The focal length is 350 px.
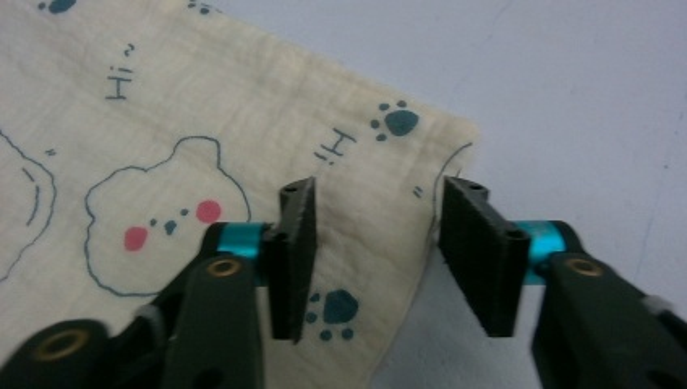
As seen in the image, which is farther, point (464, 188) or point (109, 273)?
point (109, 273)

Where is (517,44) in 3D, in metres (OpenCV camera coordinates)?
(0.068, -0.058, 0.136)

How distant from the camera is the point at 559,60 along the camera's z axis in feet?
0.432

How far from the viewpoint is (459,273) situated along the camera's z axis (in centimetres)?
8.6

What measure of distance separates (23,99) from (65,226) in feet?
0.199

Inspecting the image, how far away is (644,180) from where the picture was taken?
11.2 centimetres

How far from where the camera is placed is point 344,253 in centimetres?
10.7

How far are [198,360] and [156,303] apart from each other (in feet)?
0.072

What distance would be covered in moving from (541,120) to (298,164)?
86mm

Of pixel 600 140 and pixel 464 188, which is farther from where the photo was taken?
pixel 600 140

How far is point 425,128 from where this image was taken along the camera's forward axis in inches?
4.83

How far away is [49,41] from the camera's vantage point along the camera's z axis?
0.478 feet

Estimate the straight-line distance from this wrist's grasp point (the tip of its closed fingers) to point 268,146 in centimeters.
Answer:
4.3

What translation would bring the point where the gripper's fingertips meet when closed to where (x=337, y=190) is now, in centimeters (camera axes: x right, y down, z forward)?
(-1.1, -0.8, 0.3)

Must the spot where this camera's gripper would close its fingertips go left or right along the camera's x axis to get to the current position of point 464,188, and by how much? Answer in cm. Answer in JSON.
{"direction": "right", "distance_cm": 2.0}

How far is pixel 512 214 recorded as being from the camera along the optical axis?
0.360 feet

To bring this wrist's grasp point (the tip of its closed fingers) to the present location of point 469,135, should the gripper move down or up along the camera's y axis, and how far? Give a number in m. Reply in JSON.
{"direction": "up", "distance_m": 0.027}

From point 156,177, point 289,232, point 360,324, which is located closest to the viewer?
point 289,232

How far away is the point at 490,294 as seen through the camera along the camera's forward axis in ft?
0.233

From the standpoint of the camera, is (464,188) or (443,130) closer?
(464,188)

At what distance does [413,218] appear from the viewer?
11.1cm

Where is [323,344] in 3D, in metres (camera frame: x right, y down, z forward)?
(-0.006, 0.042, 0.098)

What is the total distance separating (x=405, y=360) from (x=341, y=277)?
2.8cm

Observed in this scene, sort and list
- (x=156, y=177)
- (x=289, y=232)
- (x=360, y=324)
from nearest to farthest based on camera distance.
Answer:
1. (x=289, y=232)
2. (x=360, y=324)
3. (x=156, y=177)

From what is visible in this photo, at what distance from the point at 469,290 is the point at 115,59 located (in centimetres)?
15.5

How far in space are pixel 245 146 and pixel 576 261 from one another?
0.101m

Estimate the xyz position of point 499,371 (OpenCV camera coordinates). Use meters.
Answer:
(0.042, 0.048, 0.094)
